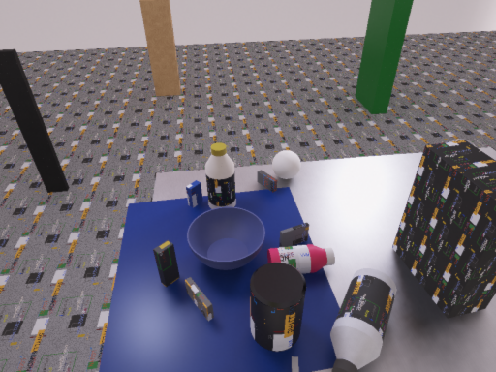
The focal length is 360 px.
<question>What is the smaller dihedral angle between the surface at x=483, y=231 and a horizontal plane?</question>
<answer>Approximately 90°.</answer>
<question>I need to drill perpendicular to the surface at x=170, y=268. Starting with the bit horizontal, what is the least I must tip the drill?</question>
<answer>Approximately 0°.</answer>
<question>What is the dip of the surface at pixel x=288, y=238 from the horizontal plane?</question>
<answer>Approximately 90°.</answer>
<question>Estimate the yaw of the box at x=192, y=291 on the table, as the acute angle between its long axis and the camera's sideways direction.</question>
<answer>Approximately 53°.</answer>
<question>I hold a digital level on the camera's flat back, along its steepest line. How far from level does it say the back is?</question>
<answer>Approximately 53°.</answer>
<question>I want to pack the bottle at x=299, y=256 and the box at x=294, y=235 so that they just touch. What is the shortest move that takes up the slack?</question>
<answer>Approximately 24mm.</answer>
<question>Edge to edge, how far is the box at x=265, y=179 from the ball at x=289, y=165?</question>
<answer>Approximately 22mm.</answer>
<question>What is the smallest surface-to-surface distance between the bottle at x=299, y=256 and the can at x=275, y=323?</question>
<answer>Approximately 47mm.</answer>
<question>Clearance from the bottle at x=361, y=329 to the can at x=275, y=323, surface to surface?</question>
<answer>Approximately 41mm.</answer>
